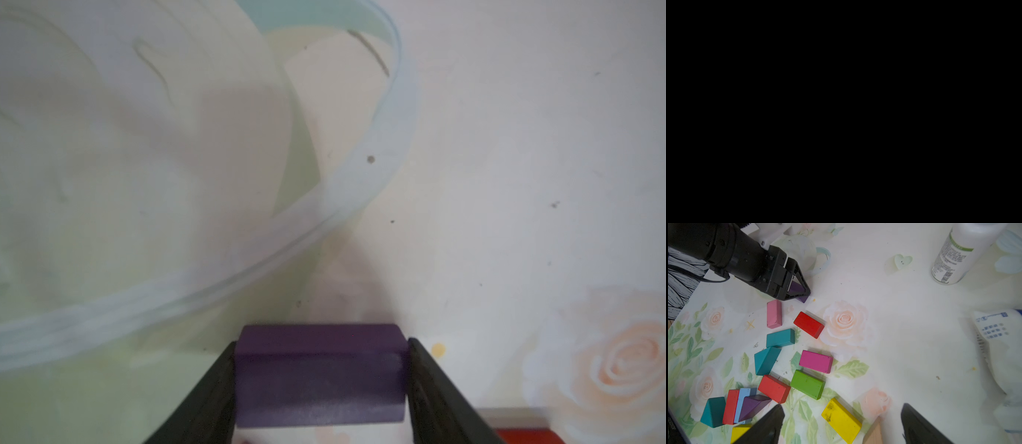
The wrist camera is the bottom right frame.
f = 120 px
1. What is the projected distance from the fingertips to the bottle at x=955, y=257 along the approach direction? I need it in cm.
Around 13.5cm to go.
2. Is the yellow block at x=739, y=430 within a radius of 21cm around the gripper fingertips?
no
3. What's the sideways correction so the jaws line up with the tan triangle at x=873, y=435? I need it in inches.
For the tan triangle at x=873, y=435: 1.7in to the right.
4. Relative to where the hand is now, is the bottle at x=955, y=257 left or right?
Going by the photo, right.
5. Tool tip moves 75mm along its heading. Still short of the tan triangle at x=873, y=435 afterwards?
no
